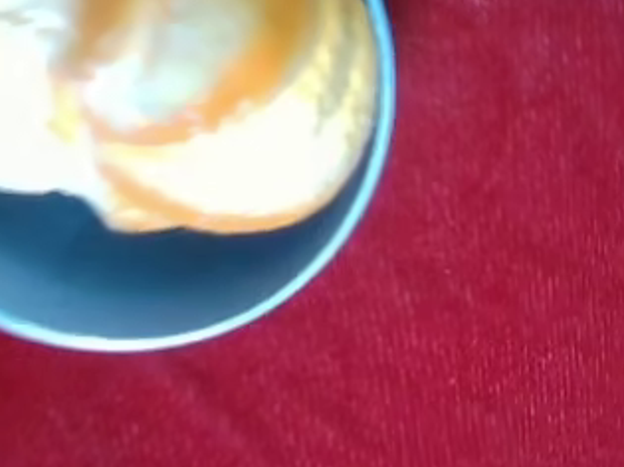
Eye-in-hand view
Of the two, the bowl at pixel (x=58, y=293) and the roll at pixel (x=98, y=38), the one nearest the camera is the roll.
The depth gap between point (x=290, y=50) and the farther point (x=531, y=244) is 96 mm.
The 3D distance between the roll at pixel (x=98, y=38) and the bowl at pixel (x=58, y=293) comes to 73 mm.
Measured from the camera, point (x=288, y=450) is 330 mm away.
